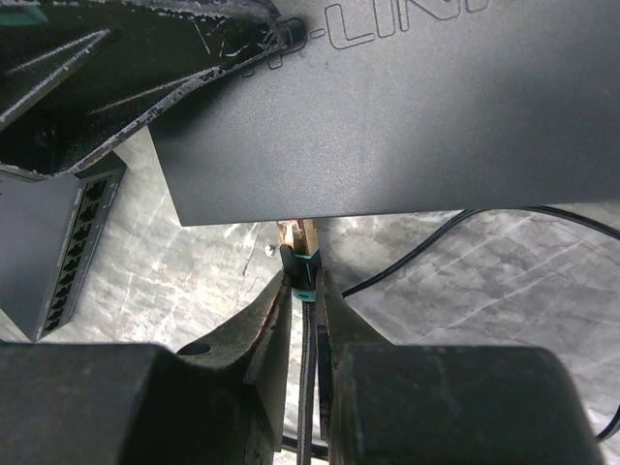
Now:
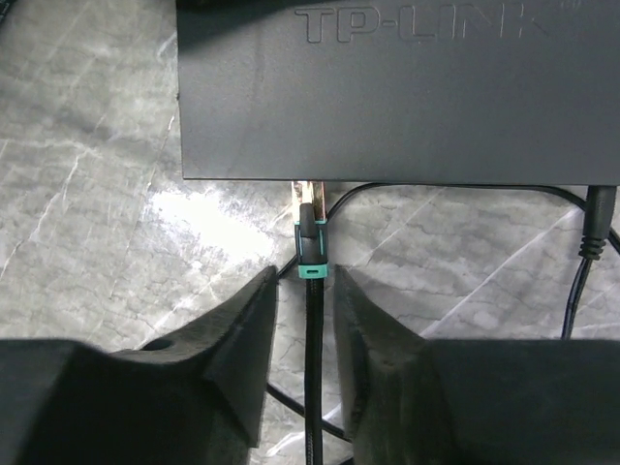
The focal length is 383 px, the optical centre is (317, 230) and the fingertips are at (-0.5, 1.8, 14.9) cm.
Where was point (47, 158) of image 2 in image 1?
[158, 291]
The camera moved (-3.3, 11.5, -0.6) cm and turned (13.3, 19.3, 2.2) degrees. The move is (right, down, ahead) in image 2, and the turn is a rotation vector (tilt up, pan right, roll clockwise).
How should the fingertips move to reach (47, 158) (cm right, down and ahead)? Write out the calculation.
In image 1: (158, 291)
Lens distortion: small
Corrected for the turn = (158, 291) rotated by (-13.3, -19.3, -2.2) degrees = (-44, 429)
Shift in y = 429 - 158 = 271 px
Pixels from centre = 429 - 230 = 199 px
Depth = (focal length × move down - pixels from centre × move ahead) / shift = (383 × 11.5 - 199 × (-0.6)) / 271 = (4404.5 - (-119.4)) / 271 = 4523.9 / 271 = 16.7 cm
Right of the camera = (x - centre x) × depth / focal length = (47 - 317) × 16.7 / 383 = -11.8 cm
Down from the camera = (y - centre y) × depth / focal length = (158 - 230) × 16.7 / 383 = -3.1 cm
From the fingertips = (right, down, depth) - fingertips = (-11.8, -3.1, 16.7) - (-0.5, 1.8, 14.9) = (-11.3, -4.9, 1.8) cm
Between the fingers? no
